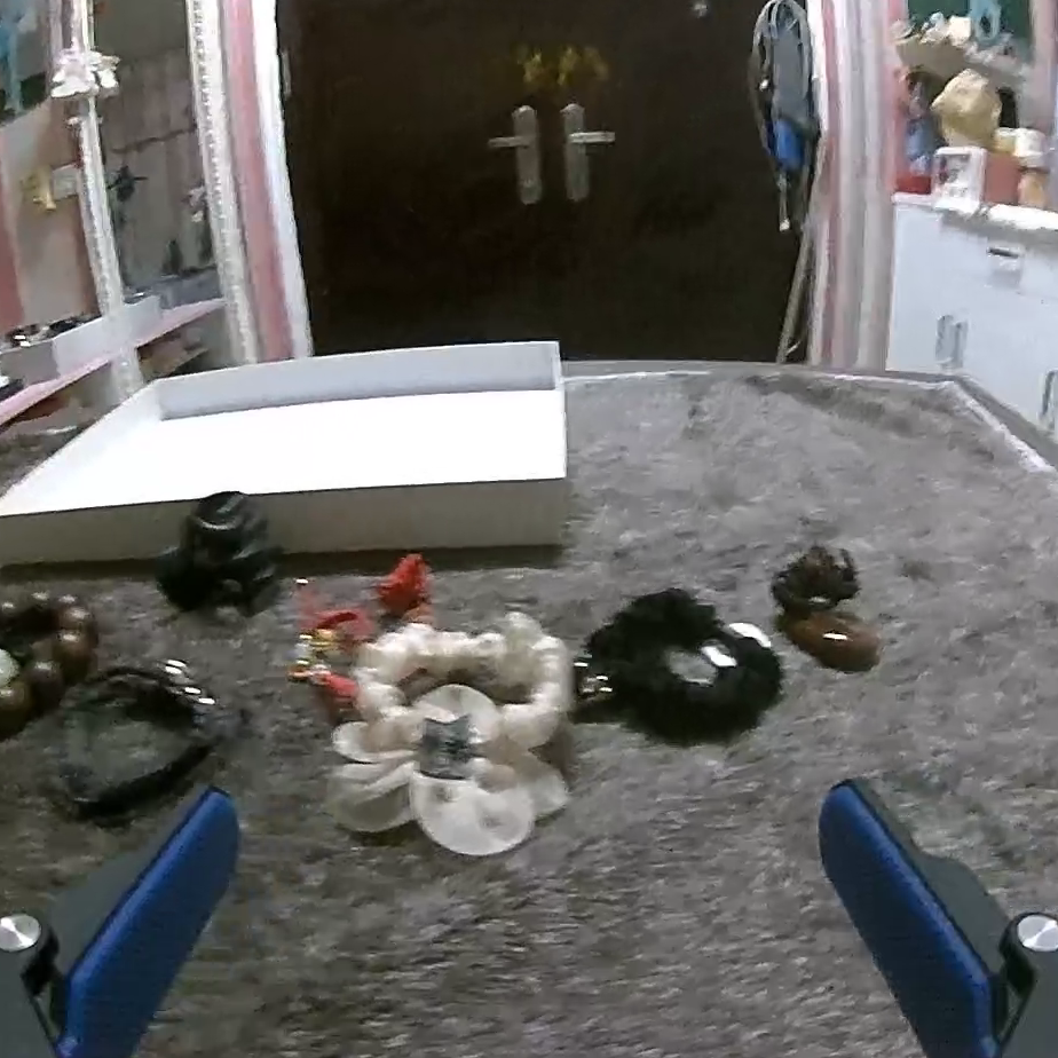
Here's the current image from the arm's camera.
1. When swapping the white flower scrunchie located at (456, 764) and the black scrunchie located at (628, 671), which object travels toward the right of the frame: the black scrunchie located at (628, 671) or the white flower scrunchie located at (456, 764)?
the white flower scrunchie
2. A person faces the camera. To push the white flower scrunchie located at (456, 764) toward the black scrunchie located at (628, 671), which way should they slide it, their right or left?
left
